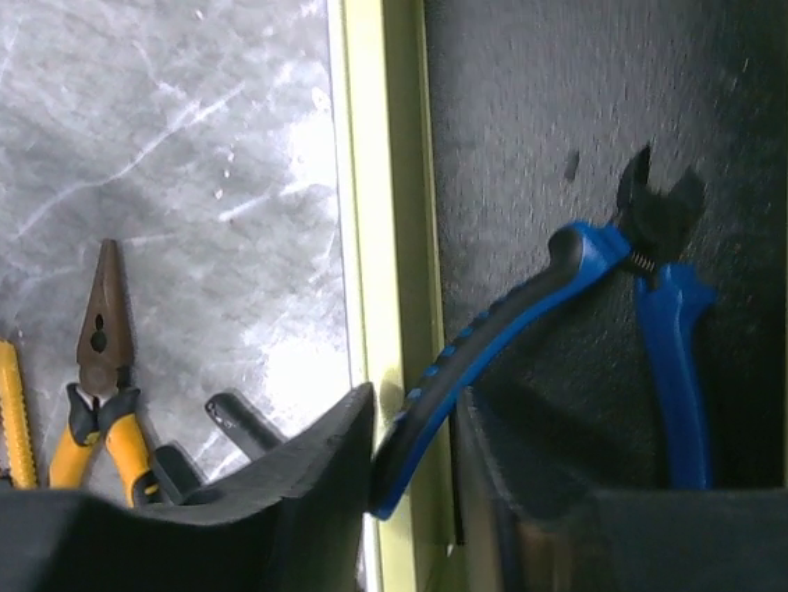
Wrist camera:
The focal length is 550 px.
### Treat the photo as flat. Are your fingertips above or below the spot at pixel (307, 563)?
above

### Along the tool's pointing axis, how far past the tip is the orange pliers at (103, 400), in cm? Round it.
5 cm

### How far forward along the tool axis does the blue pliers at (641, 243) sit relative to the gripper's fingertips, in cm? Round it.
6 cm

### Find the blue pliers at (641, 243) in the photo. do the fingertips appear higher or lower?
lower

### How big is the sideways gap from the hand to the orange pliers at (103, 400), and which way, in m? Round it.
left: 0.14 m

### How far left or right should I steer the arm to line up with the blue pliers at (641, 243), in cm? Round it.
right: 7 cm

